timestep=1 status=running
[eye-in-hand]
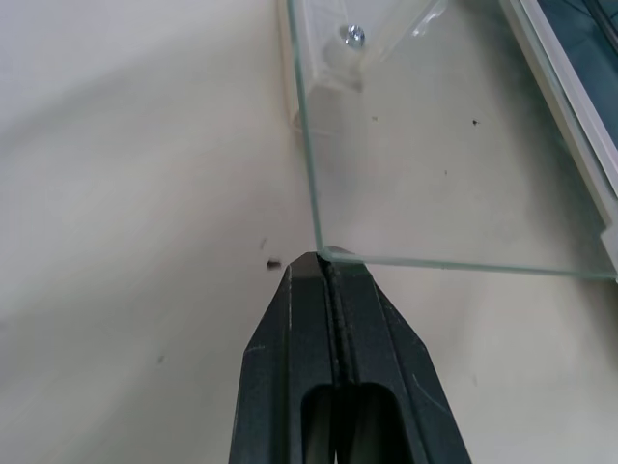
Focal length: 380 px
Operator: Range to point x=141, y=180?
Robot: 11.7 cm
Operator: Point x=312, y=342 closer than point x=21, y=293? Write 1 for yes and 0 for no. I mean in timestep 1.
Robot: 1
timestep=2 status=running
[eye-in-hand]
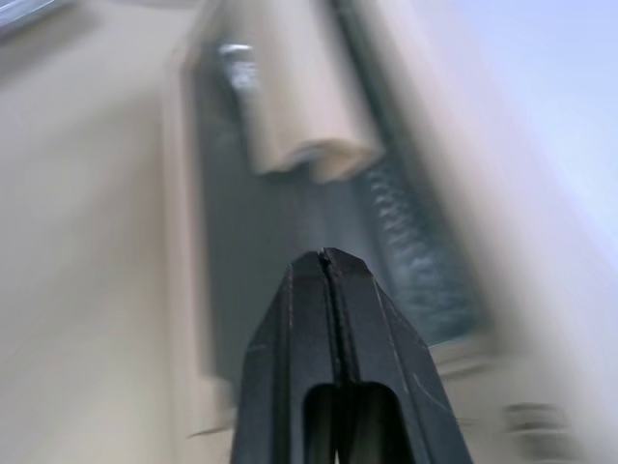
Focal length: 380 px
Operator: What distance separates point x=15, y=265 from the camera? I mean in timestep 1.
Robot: 9.5 cm
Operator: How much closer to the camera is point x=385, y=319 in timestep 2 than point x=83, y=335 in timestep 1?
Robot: 2.7 cm
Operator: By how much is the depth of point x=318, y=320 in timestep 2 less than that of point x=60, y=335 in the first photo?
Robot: 2.8 cm
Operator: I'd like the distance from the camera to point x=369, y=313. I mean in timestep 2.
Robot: 6.7 cm
